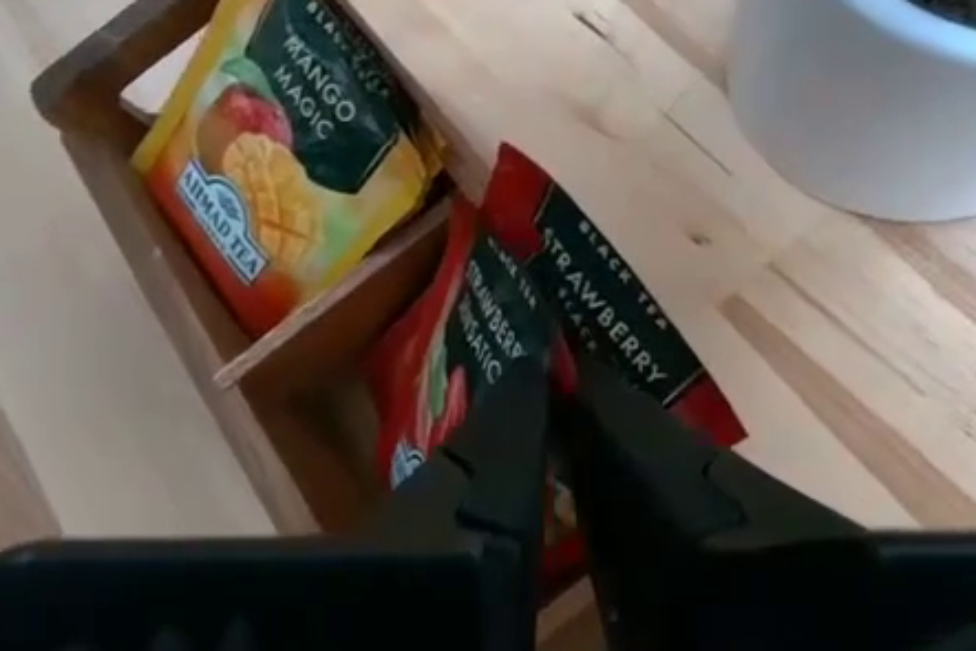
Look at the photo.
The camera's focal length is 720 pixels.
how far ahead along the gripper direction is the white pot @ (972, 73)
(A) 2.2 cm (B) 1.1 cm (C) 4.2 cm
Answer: A
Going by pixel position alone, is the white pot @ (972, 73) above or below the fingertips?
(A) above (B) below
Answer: A
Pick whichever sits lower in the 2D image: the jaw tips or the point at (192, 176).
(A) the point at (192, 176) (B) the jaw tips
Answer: B
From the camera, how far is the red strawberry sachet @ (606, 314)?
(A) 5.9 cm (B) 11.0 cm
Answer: B
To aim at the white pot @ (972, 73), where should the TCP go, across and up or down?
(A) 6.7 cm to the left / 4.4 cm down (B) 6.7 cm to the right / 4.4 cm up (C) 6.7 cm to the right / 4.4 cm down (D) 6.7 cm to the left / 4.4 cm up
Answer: B
